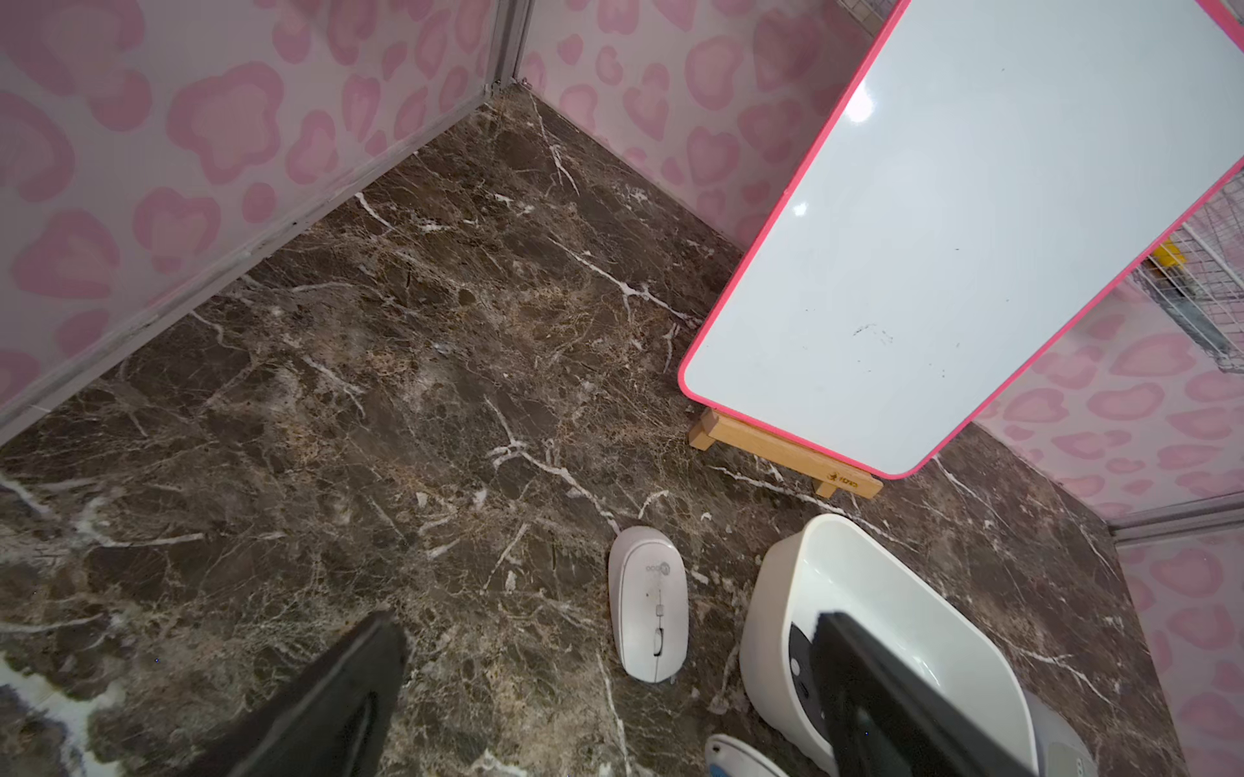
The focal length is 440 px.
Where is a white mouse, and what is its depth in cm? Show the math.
Position in the image: (645, 562)
Edge pixels: (610, 606), (687, 602)
Size in pixels = √((687 − 610)² + (606 − 602)²) = 77 px
True size ≈ 5.7 cm
Distance from the camera = focal length × true size / size in pixels = 440 × 5.7 / 77 = 32.6 cm
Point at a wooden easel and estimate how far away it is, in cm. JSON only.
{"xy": [836, 476], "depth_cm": 40.1}
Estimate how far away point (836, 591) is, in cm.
40.7
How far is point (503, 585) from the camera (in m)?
0.300
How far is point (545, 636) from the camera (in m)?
0.297
